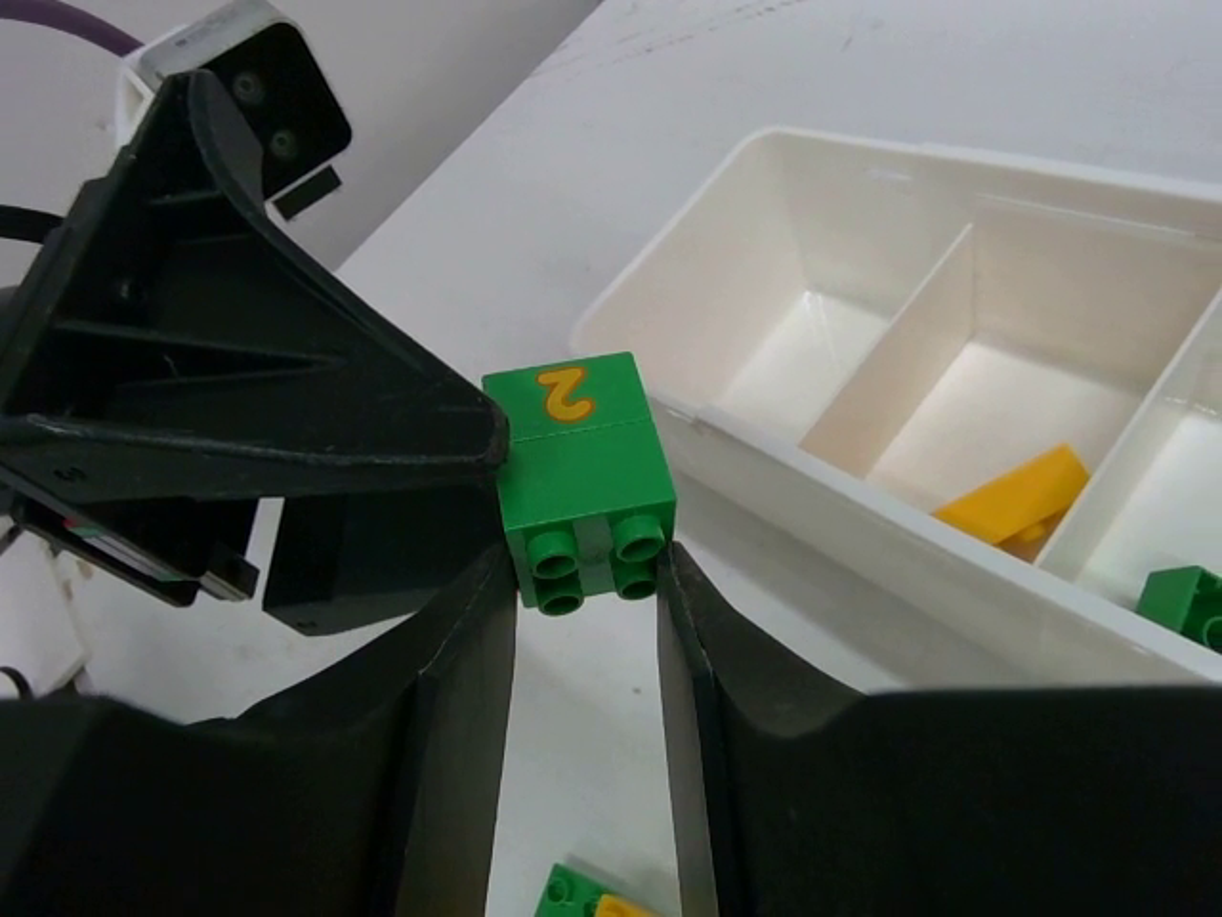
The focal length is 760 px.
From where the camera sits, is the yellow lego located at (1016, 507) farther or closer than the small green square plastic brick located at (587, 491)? farther
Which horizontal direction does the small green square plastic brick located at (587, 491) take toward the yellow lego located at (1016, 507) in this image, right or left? right
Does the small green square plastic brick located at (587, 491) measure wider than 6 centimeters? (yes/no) no
